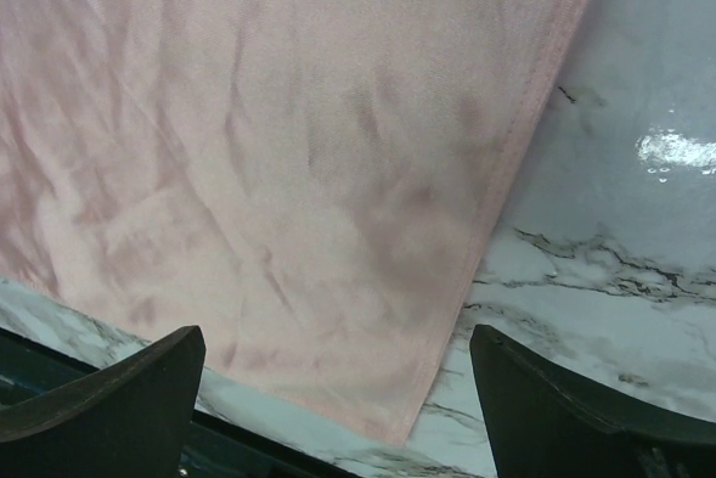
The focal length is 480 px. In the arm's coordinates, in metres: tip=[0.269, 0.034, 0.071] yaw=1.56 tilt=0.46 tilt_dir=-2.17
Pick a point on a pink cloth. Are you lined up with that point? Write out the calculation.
Pink cloth: pixel (274, 162)
Spot straight below the gripper: (394, 242)
Offset right in the picture ≈ -0.051 m
Offset up in the picture ≈ 0.027 m
Picture right, in the arm's axes = (cos(yaw), sin(yaw)) = (cos(1.56), sin(1.56)) = (0.011, 1.000)
Picture up, in the arm's axes = (-sin(yaw), cos(yaw)) = (-1.000, 0.011)
Move = offset right · picture right + offset up · picture up = -0.051 · (0.011, 1.000) + 0.027 · (-1.000, 0.011) = (-0.028, -0.051) m
Target = tip + move = (0.269, 0.034) + (-0.028, -0.051) = (0.241, -0.017) m
Length of the move = √((-0.028)² + (-0.051)²) = 0.058 m
Lined up (within 0.02 m)? 0.058 ≥ 0.02, so no
